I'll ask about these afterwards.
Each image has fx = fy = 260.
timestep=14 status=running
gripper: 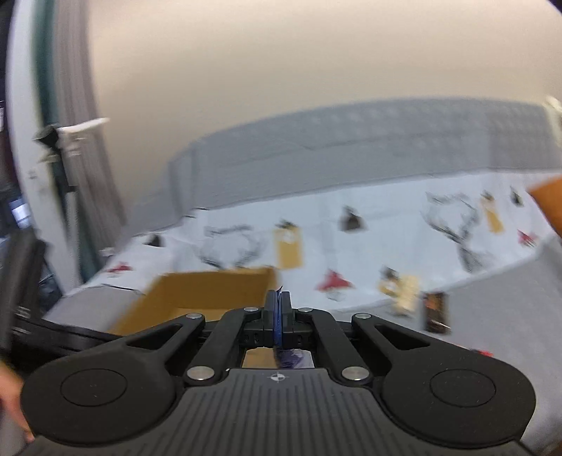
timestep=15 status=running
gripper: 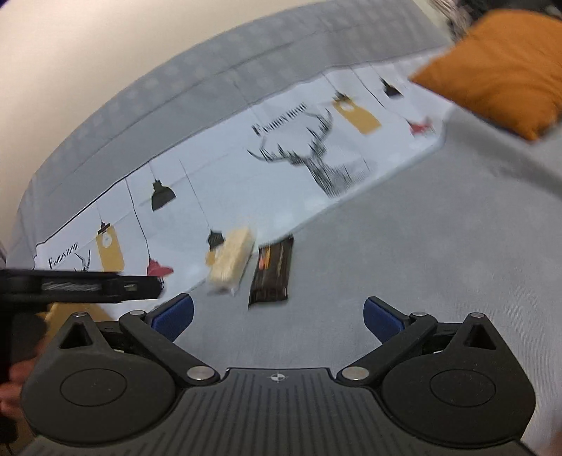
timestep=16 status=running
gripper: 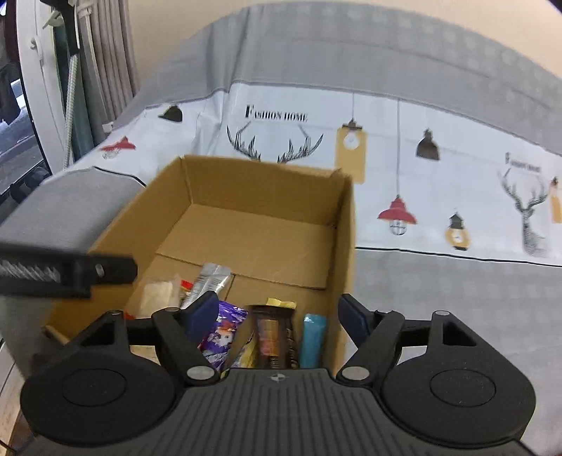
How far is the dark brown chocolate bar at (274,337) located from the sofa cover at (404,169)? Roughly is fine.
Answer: 400mm
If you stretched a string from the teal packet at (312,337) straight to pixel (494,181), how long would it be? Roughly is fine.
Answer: 529mm
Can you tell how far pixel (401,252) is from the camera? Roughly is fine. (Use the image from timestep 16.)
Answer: 429mm
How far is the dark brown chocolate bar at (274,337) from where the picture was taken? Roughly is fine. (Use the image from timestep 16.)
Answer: 270mm
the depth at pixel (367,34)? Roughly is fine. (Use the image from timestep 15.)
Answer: 553mm
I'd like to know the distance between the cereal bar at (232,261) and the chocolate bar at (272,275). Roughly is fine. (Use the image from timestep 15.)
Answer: 75mm
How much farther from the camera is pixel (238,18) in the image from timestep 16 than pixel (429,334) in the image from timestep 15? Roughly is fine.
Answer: 411mm
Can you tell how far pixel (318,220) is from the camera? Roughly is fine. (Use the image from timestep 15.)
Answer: 403mm
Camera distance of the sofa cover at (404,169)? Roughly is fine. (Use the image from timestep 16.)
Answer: 466mm
